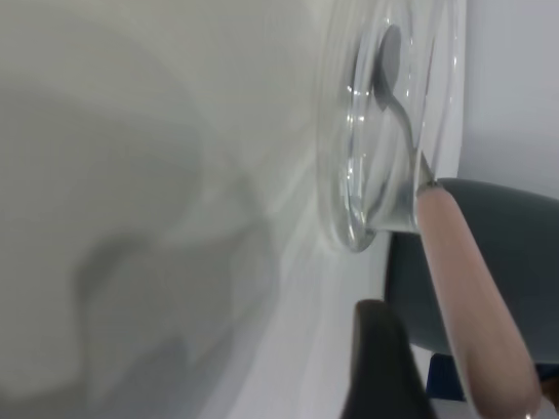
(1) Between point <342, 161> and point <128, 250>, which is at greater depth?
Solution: point <342, 161>
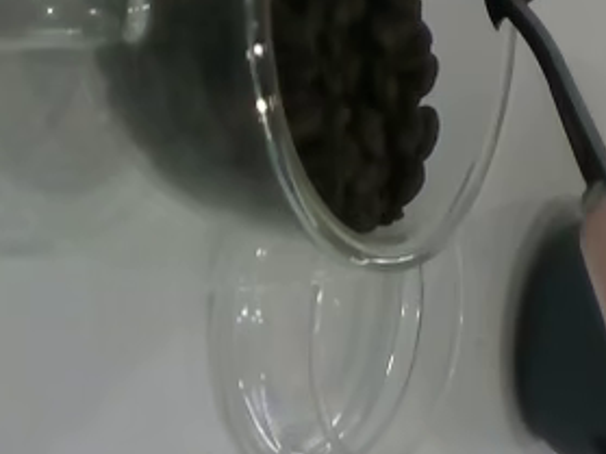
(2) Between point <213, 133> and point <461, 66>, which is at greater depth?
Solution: point <461, 66>
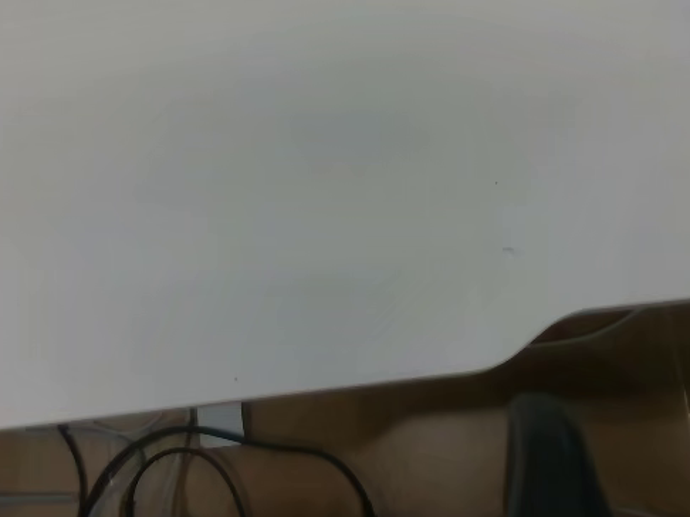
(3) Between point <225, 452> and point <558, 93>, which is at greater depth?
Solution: point <225, 452>
